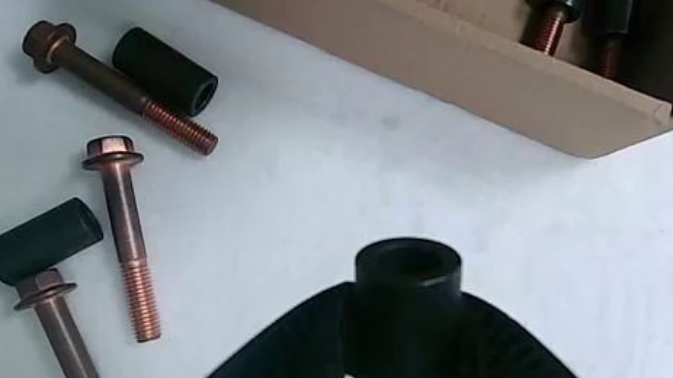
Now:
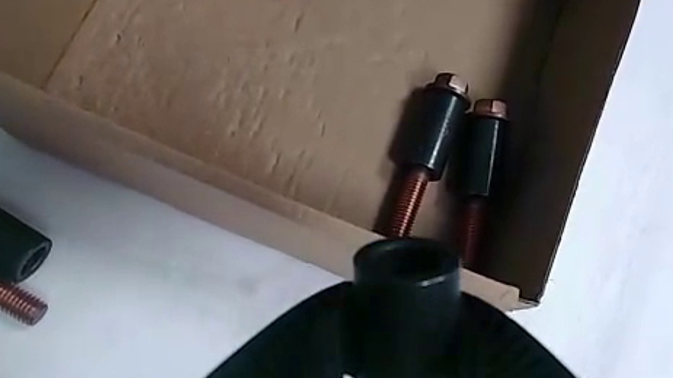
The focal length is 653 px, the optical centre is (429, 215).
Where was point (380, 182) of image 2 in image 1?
[515, 25]
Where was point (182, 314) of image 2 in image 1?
[335, 150]
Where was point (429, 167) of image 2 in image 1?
[568, 5]
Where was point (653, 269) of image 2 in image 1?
out of view
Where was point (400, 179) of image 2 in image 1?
[535, 22]
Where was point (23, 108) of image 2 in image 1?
out of view
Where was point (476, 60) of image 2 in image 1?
out of view
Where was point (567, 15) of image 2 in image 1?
out of view
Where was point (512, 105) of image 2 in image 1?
out of view
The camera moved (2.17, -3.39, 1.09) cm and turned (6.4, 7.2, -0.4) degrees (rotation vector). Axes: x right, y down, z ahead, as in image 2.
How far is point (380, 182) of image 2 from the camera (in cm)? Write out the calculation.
Match in image 1: (515, 25)
Lens distortion: small
With the camera's turn undone = (515, 25) rotated by (-6.4, -7.2, 0.4) degrees = (432, 104)
Parallax in y = 104 - 182 = -78 px
Pixels from centre = 104 - 215 = -111 px
Depth = (focal length * move down - pixels from centre * move ahead) / parallax = (653 * (-3.39) - (-111) * 1.09) / (-78) = (-2213.67 - (-120.99)) / (-78) = -2092.68 / (-78) = 26.8 cm
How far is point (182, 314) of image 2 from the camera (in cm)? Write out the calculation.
Match in image 1: (335, 150)
Lens distortion: small
With the camera's turn undone = (335, 150) rotated by (-6.4, -7.2, 0.4) degrees = (250, 222)
Parallax in y = 222 - 314 = -92 px
Pixels from centre = 222 - 215 = 7 px
Depth = (focal length * move down - pixels from centre * move ahead) / parallax = (653 * (-3.39) - 7 * 1.09) / (-92) = (-2213.67 - 7.63) / (-92) = -2221.3 / (-92) = 24.1 cm
